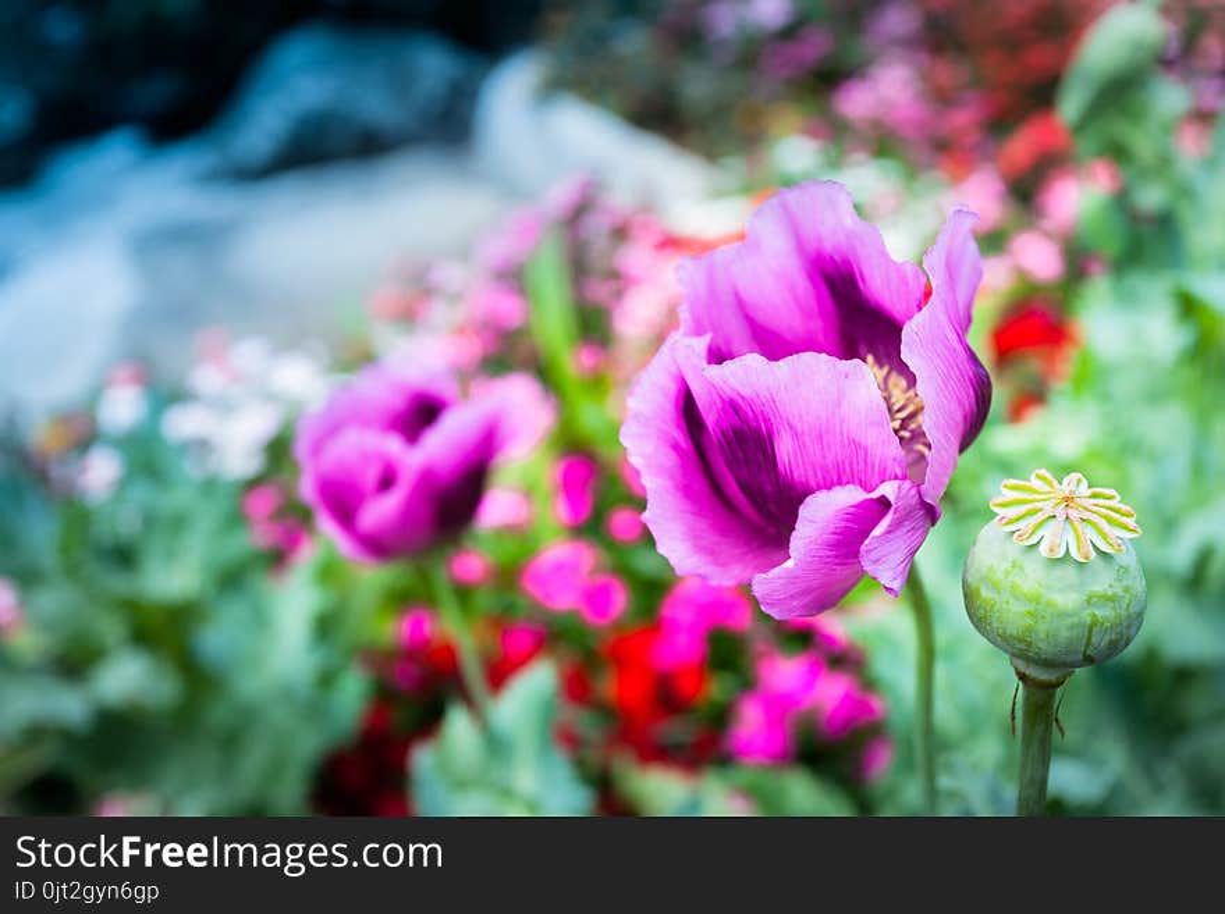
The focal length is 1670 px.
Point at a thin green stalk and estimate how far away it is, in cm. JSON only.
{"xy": [923, 690], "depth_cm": 35.7}
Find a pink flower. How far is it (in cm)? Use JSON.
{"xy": [809, 404], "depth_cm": 31.9}
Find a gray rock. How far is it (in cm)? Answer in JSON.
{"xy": [345, 96], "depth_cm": 334.9}
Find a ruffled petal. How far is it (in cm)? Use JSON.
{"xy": [947, 352], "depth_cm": 31.5}
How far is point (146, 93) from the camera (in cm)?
331.3
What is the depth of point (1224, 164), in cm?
72.3
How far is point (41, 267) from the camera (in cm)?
278.4
